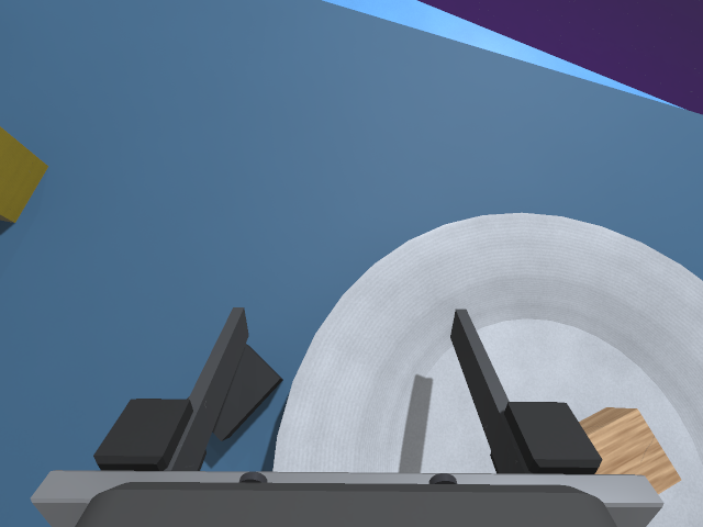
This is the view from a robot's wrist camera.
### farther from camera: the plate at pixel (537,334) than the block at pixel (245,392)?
Yes.

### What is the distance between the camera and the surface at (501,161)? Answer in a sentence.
Its depth is about 17.8 centimeters.

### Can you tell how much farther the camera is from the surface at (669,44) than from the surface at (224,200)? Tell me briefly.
Something like 146.7 centimeters.

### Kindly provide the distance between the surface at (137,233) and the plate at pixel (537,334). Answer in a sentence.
That's roughly 17.3 centimeters.

